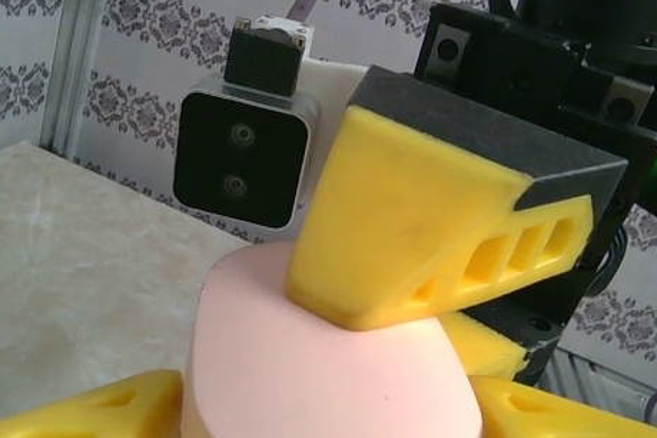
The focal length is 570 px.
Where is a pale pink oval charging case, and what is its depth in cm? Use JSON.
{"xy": [322, 428], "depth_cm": 6.8}
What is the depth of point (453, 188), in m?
0.088
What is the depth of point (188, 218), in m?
0.722
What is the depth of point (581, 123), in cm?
13.1
